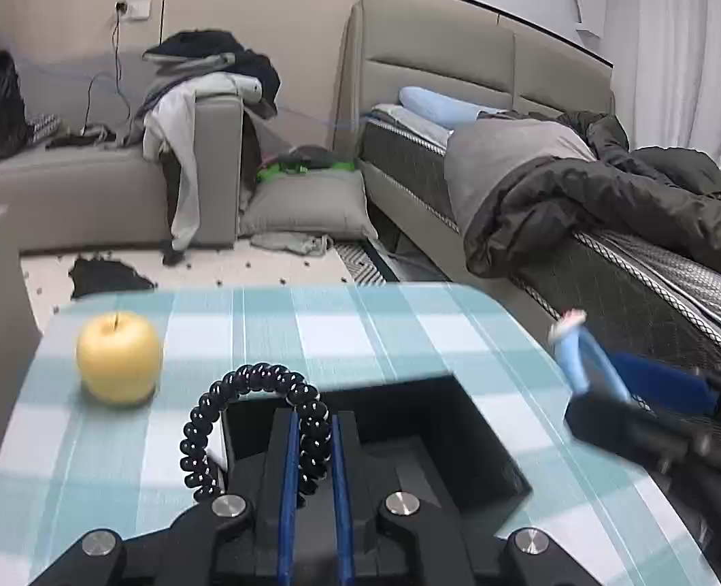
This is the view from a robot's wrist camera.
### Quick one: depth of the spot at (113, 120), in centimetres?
140.5cm.

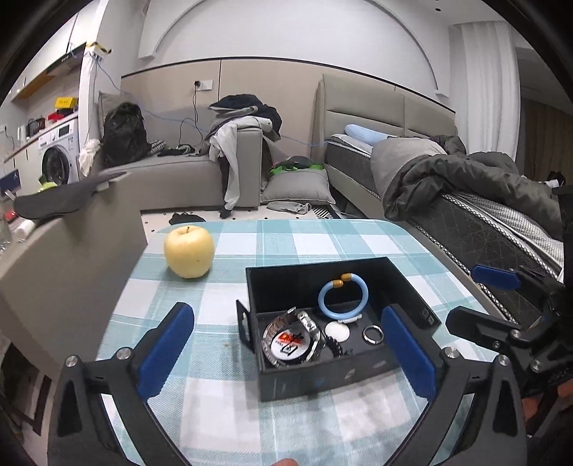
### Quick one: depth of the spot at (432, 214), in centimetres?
68.5cm.

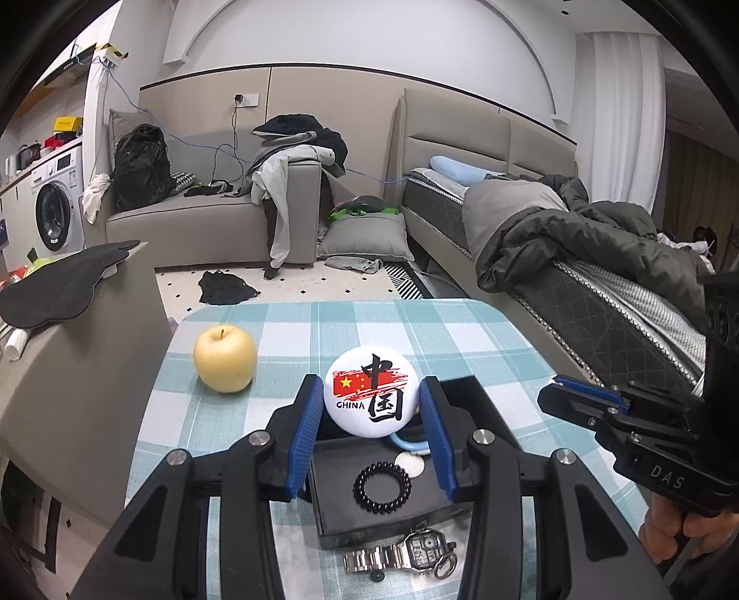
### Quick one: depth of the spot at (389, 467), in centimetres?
24.1cm.

